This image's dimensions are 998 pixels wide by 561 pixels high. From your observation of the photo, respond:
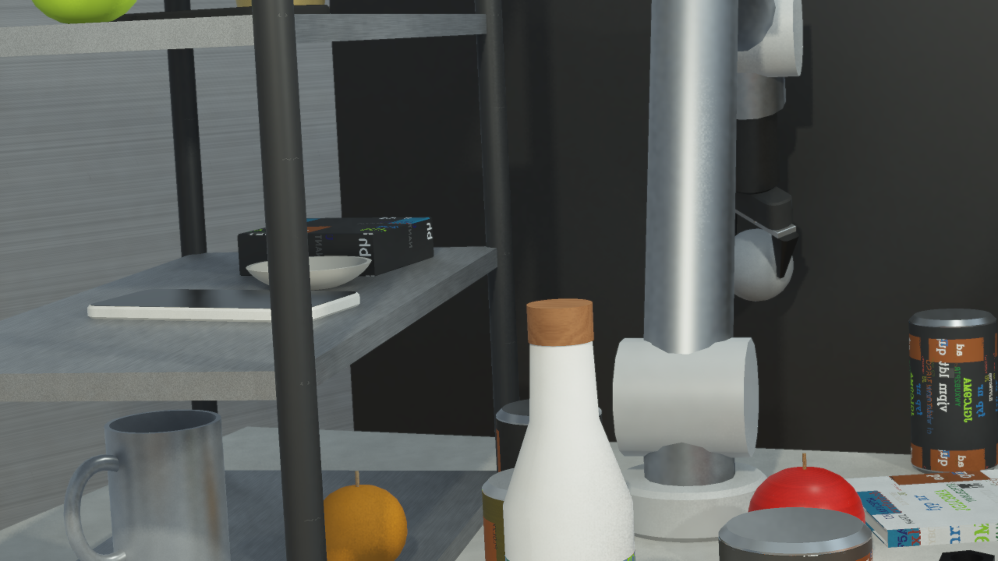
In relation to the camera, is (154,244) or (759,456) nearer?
(759,456)

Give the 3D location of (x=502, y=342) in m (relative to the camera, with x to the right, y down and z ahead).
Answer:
(0.003, 0.048, 1.439)

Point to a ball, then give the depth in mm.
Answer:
(757, 266), 1690 mm

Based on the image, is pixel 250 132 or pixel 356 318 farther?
pixel 250 132

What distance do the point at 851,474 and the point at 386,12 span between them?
2.377 feet

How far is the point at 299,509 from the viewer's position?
0.93 metres

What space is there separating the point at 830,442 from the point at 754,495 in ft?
1.99

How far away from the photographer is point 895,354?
1753mm

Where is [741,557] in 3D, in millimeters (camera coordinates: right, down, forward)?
(116, 132, 892)

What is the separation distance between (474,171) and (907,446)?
1.653 ft

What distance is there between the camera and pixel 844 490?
1179 millimetres

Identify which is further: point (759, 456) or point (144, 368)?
point (759, 456)

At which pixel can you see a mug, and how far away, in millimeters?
(158, 488), 1151 millimeters

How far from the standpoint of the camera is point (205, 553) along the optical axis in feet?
3.83

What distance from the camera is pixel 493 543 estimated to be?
101.7 centimetres

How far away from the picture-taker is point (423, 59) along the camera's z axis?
74.50 inches

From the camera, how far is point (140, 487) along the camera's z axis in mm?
1152

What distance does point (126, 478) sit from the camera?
115.5cm

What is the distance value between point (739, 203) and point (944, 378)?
0.32 meters
